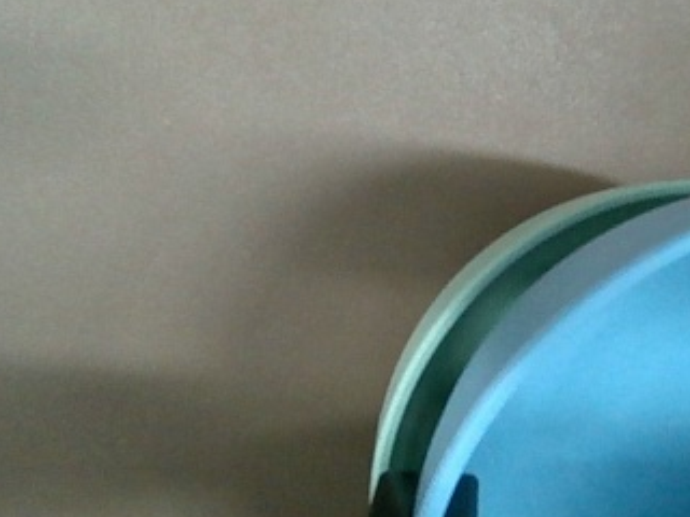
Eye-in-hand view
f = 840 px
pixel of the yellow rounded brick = yellow rounded brick not visible
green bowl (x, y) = (436, 352)
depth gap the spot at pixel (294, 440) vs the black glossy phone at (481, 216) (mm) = not in this picture
